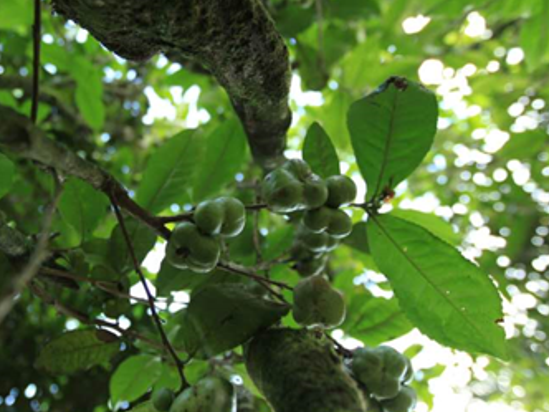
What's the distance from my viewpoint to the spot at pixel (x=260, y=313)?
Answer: 27.6 cm
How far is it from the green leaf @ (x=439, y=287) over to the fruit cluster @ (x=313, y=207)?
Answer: 6.0 cm
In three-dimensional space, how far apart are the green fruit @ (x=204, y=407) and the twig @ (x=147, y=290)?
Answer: 5.0 cm
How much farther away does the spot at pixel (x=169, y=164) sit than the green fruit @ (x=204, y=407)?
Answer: 9.2 cm
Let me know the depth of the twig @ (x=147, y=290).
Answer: 26.2 cm
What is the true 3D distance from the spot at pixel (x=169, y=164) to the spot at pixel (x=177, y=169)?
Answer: 0.5 cm
